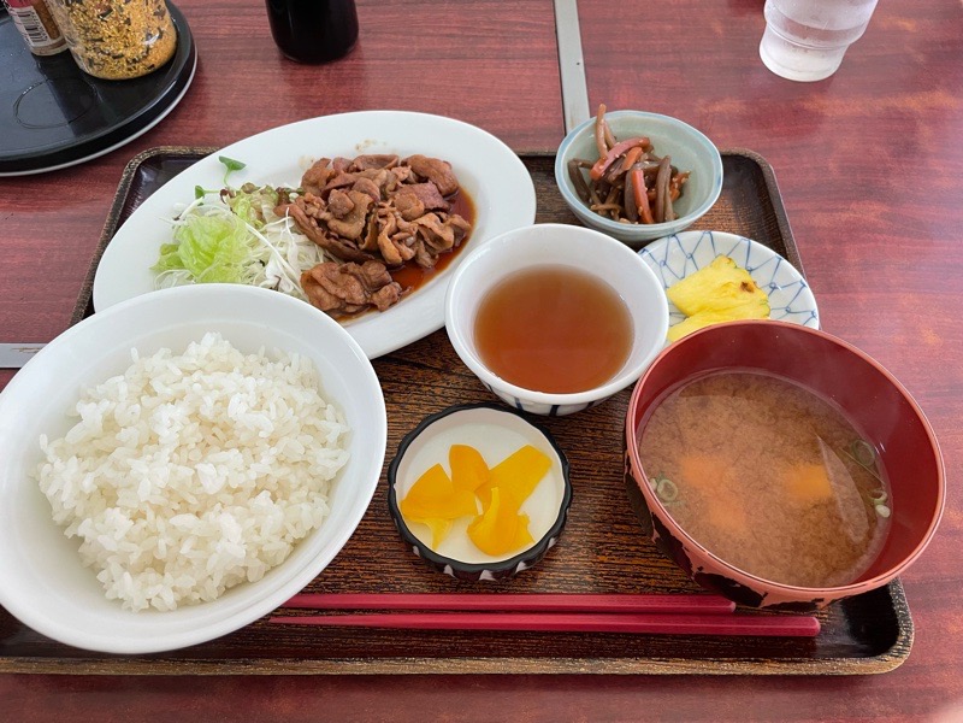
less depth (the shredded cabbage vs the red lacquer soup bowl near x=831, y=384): the red lacquer soup bowl
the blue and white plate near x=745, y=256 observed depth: 18 in
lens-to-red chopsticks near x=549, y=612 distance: 14 in
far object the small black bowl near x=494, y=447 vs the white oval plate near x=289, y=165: the white oval plate
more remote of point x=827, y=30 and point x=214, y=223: point x=827, y=30
